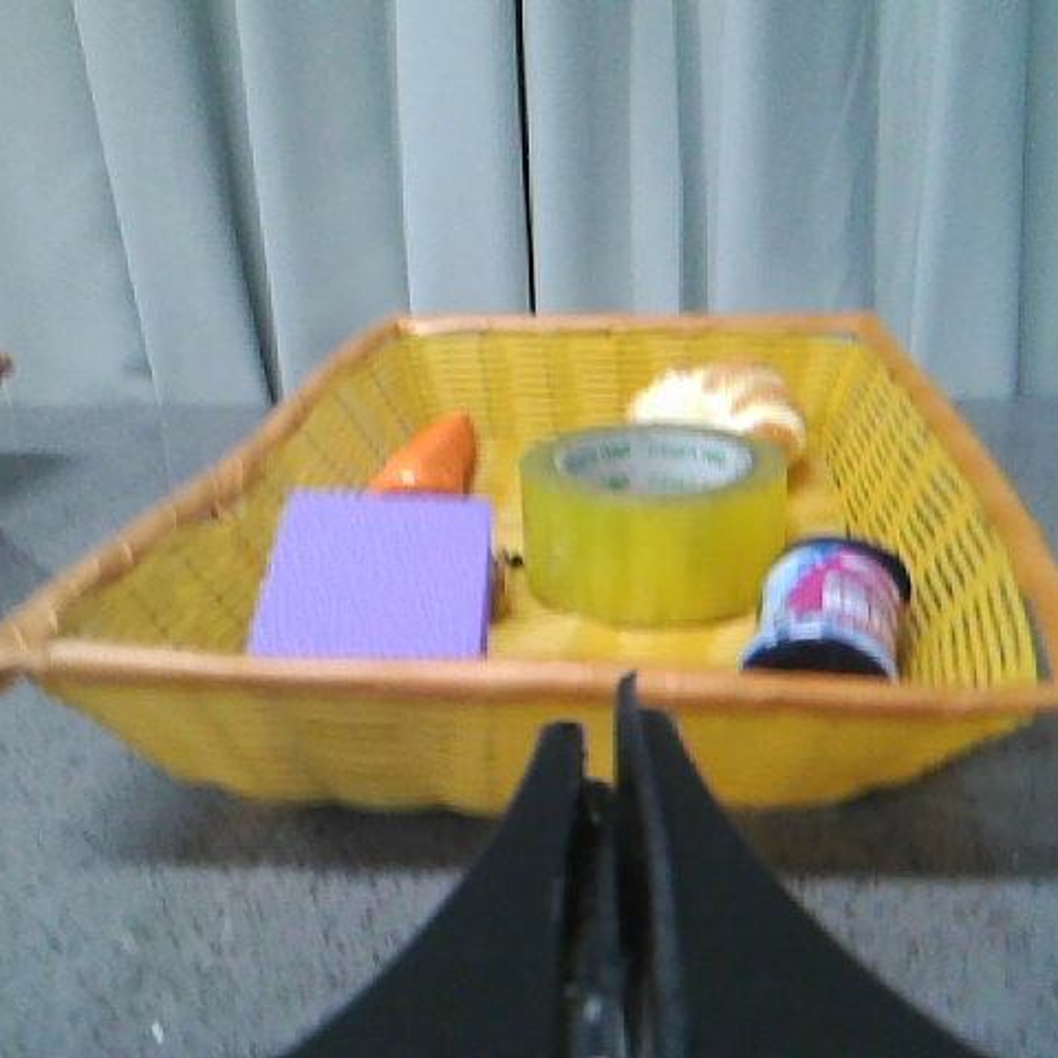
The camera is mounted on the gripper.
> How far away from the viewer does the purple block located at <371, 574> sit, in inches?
11.9 inches.
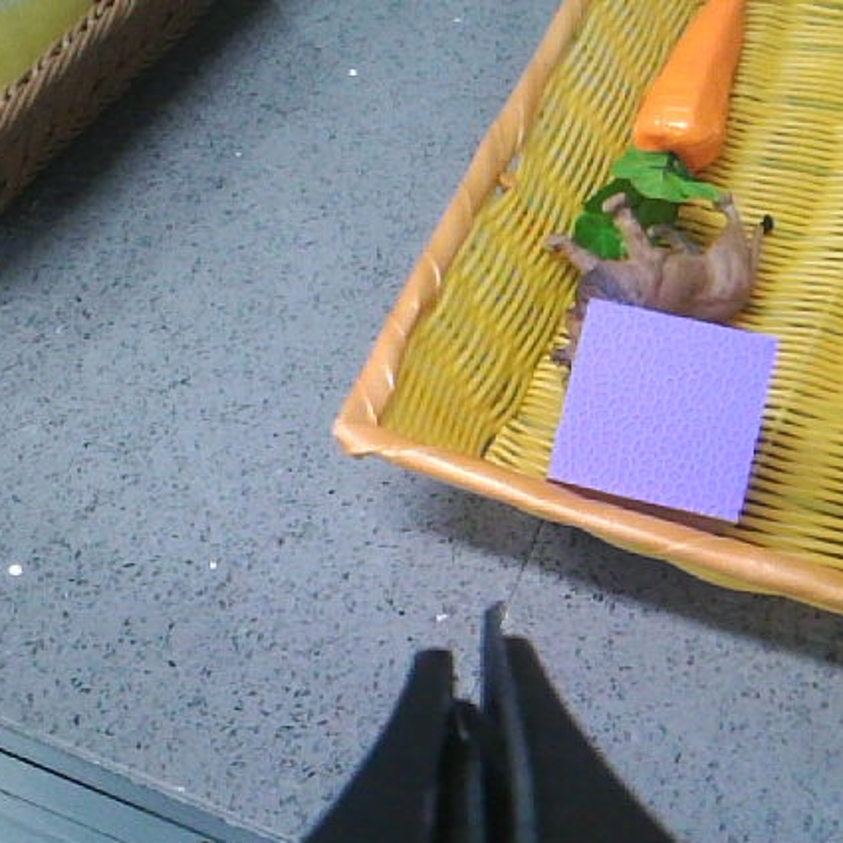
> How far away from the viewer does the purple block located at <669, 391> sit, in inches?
11.9 inches.
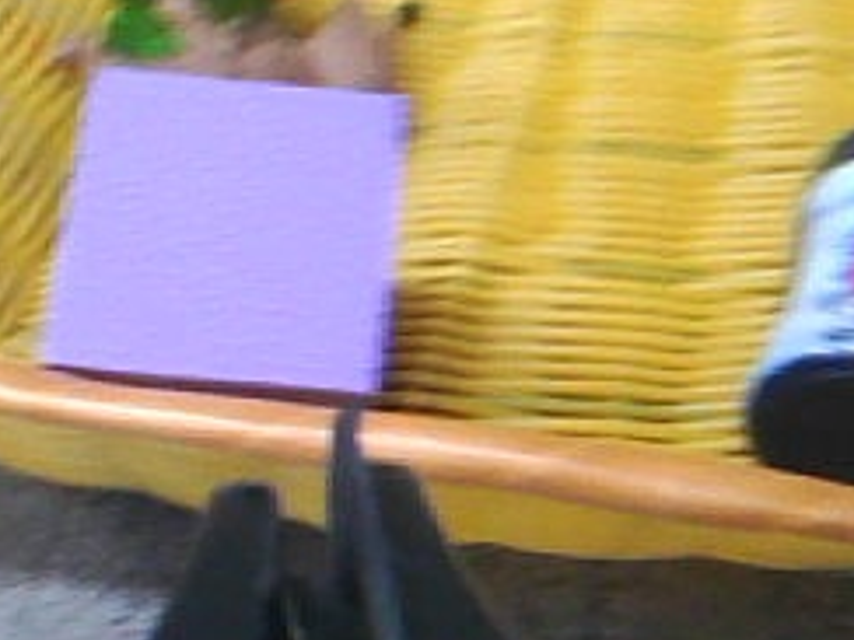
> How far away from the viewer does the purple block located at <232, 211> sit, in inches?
12.4 inches.
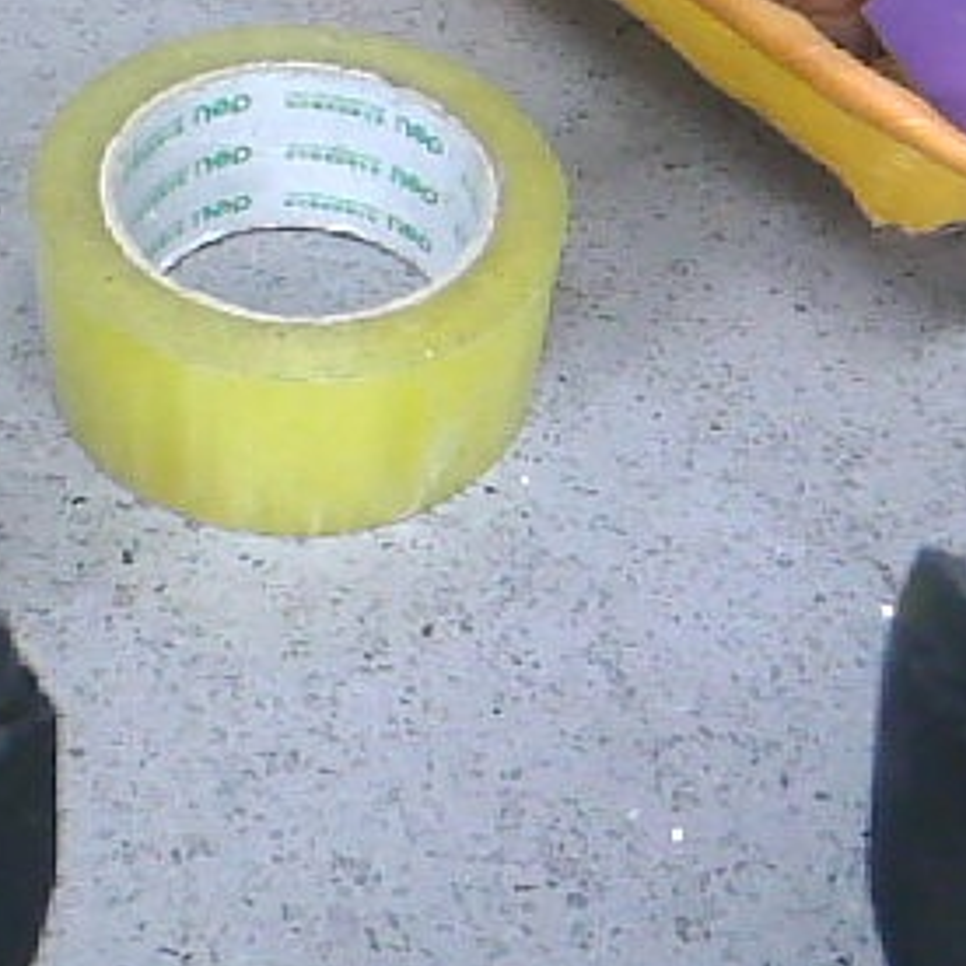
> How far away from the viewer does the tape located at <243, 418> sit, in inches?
12.9 inches.
